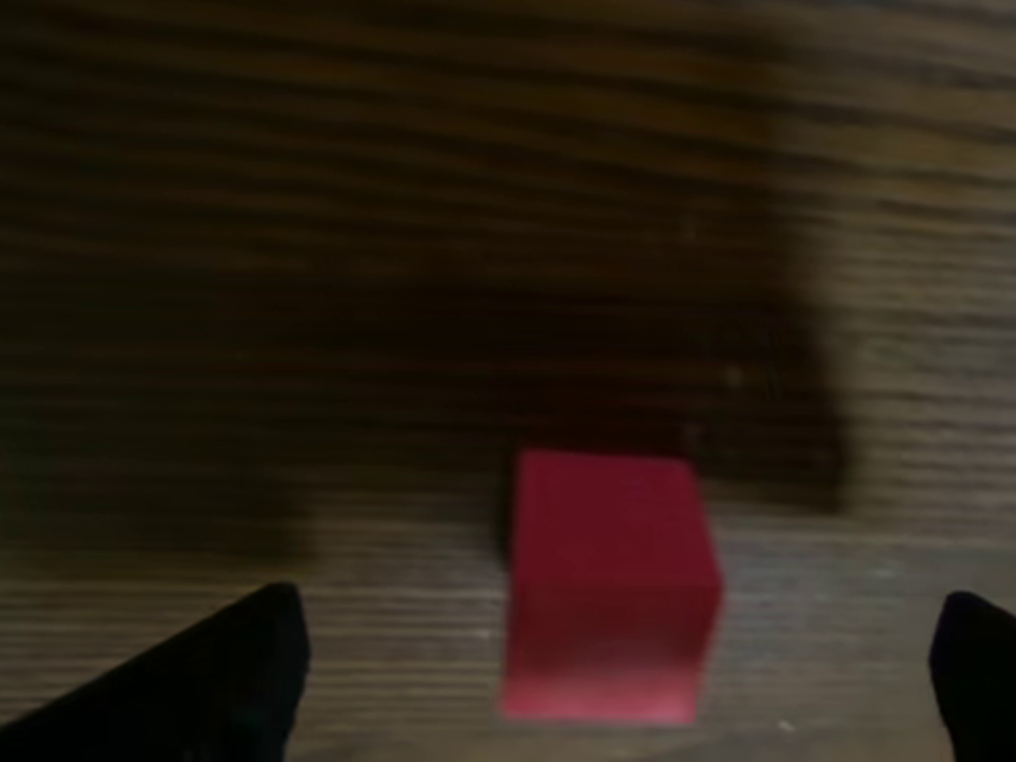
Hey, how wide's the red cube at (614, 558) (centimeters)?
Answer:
Best guess: 2.5 cm.
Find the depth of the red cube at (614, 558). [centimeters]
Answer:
8.6 cm.
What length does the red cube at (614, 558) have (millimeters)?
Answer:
I'd put the red cube at (614, 558) at 35 mm.
